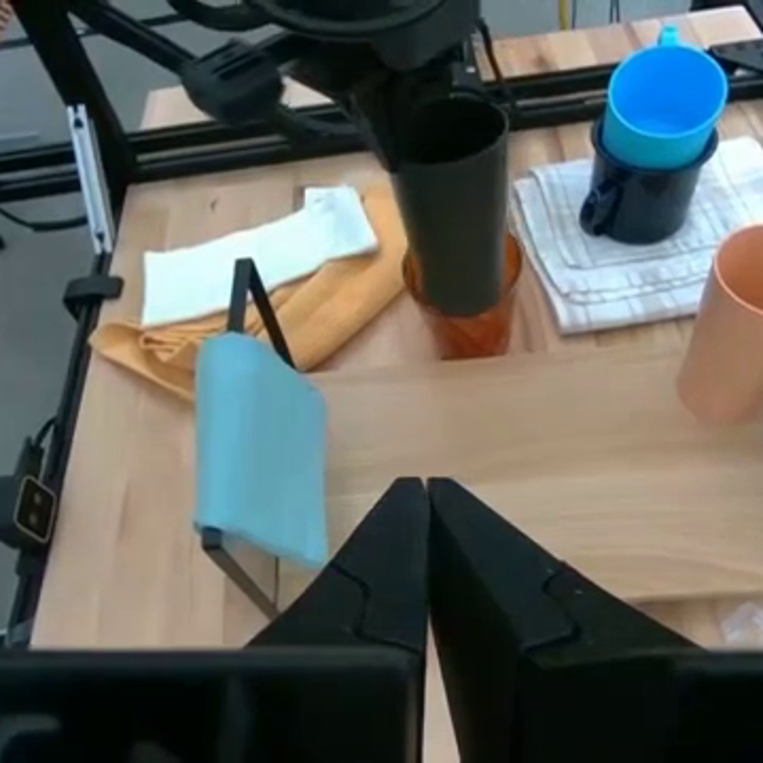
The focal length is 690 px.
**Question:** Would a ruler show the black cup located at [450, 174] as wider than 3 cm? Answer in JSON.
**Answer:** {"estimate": true}

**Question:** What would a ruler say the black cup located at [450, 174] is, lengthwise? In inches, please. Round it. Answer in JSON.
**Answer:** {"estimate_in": 6}

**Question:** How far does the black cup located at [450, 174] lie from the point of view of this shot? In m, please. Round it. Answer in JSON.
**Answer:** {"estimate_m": 0.39}

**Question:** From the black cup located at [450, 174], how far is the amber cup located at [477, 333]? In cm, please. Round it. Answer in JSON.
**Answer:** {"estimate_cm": 18}

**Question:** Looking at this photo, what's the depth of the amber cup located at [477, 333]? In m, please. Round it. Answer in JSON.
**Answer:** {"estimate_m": 0.54}

